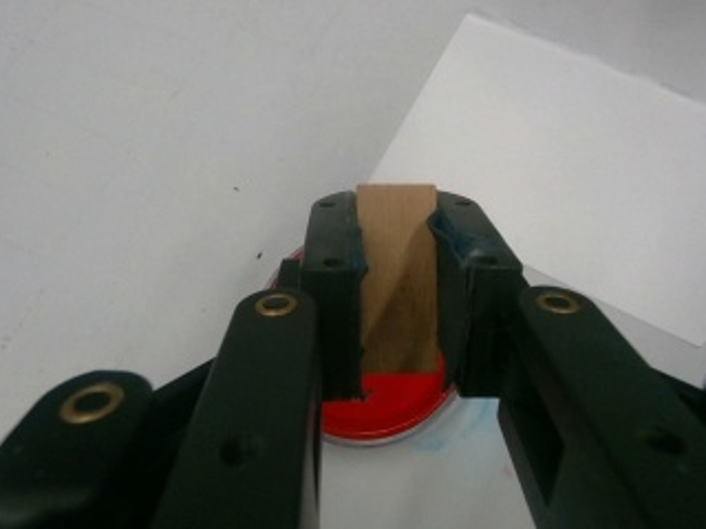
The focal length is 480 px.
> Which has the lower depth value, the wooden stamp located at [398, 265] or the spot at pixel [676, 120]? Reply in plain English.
Of the wooden stamp located at [398, 265] and the spot at pixel [676, 120], the shallower in depth is the wooden stamp located at [398, 265].
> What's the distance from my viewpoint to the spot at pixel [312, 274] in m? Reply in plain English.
Measured from the camera, the spot at pixel [312, 274] is 0.083 m away.
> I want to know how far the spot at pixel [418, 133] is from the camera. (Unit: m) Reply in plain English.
Seen from the camera, the spot at pixel [418, 133] lies at a depth of 0.209 m.
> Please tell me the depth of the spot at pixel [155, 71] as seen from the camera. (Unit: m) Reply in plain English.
The spot at pixel [155, 71] appears at a camera distance of 0.227 m.
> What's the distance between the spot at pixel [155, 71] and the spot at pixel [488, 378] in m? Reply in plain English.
The distance separating the spot at pixel [155, 71] and the spot at pixel [488, 378] is roughly 0.214 m.
